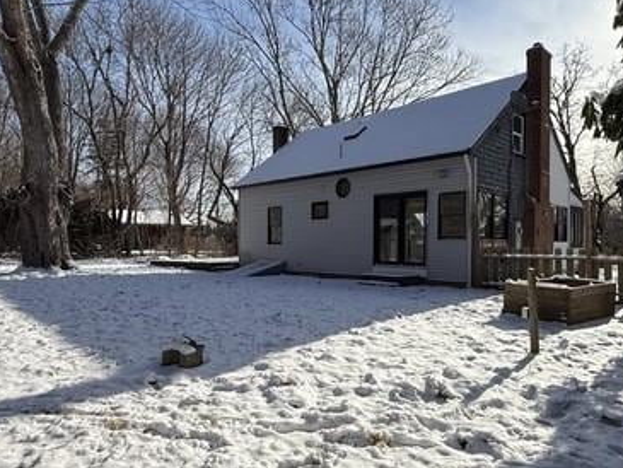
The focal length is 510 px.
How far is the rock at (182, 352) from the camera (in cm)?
453.1
